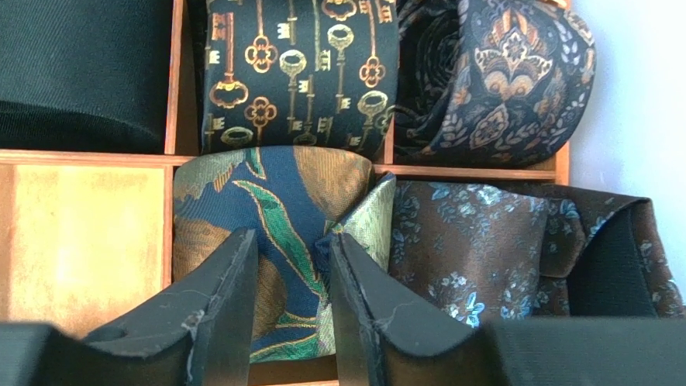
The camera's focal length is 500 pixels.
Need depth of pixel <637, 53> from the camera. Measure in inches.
8.4
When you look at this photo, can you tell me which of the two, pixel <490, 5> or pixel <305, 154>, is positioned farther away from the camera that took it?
pixel <490, 5>
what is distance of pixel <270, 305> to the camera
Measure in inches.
5.9
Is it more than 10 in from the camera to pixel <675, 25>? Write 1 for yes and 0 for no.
0
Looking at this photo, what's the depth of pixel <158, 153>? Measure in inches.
7.1
